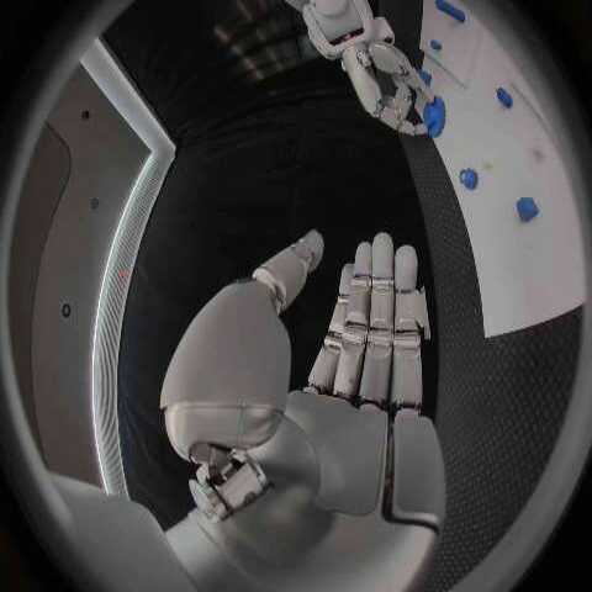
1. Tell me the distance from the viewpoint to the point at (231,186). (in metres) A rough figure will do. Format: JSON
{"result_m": 0.85}
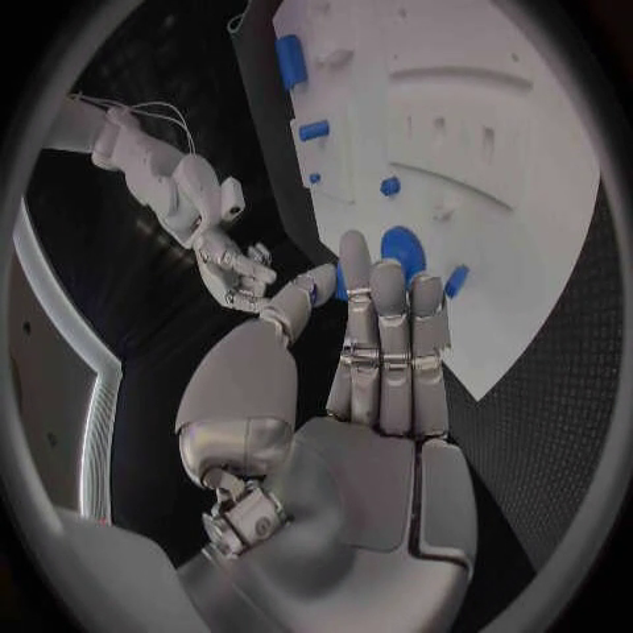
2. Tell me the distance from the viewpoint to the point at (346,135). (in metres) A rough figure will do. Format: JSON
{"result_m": 0.17}
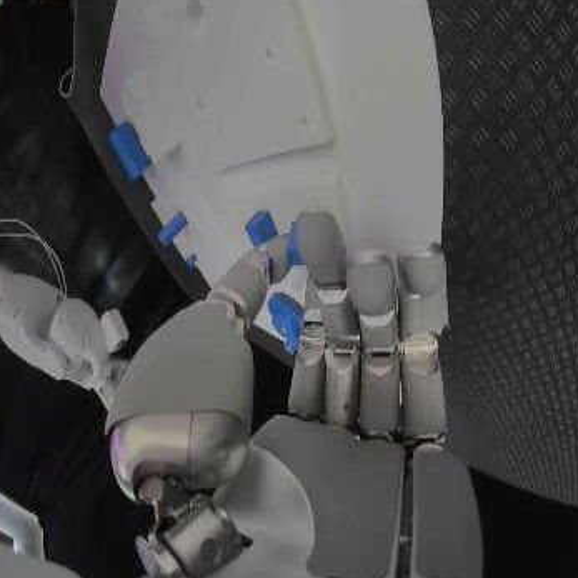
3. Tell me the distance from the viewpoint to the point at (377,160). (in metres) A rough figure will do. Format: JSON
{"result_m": 0.10}
